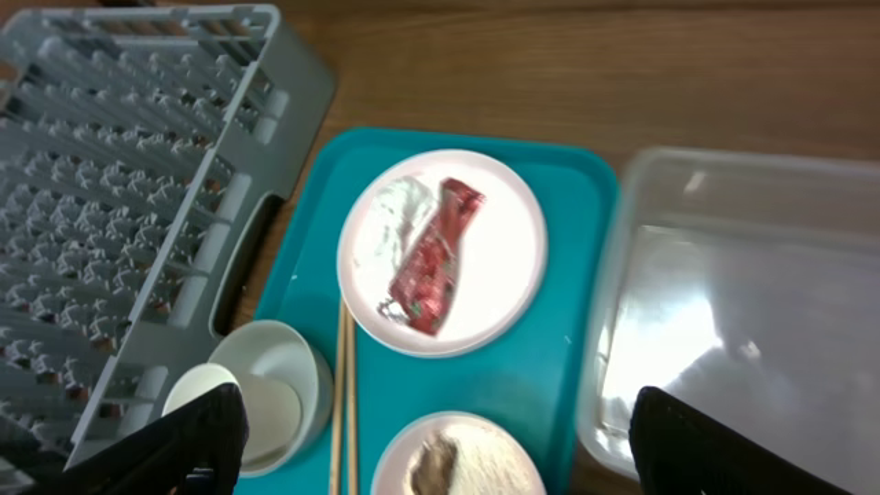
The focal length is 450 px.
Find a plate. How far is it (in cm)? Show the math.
Pixel: (502, 248)
Endpoints: (366, 329), (517, 178)
Span in pixels = √((517 − 366)² + (329 − 178)²) = 214 px
Real span ≈ 18.2 cm
Distance from the camera = focal length × real span / span in pixels = 450 × 18.2 / 214 = 38.3 cm
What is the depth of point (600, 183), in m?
0.38
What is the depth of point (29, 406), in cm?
45.1
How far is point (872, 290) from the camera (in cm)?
29.4
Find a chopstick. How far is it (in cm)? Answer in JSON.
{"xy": [347, 370], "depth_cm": 39.0}
